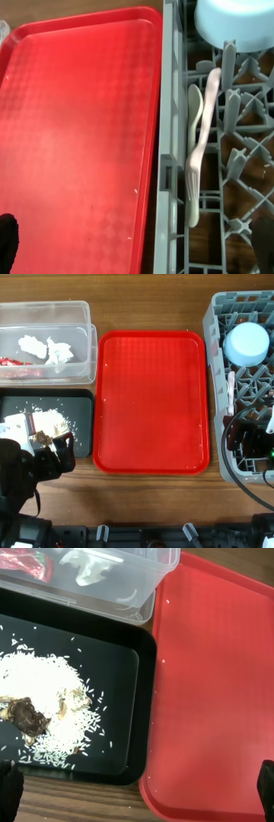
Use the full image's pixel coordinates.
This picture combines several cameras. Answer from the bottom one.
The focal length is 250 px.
How far away does the surface at x=252, y=625 sit from the point where this was shot, in inches? Roughly is fine.
Answer: 17 inches
How far away does the surface at x=26, y=805 sit from the point where this was shot, in inches? Roughly is fine.
Answer: 10 inches
How far away does the surface at x=11, y=629 sit from the point where this was shot, in inches? Roughly is fine.
Answer: 12 inches
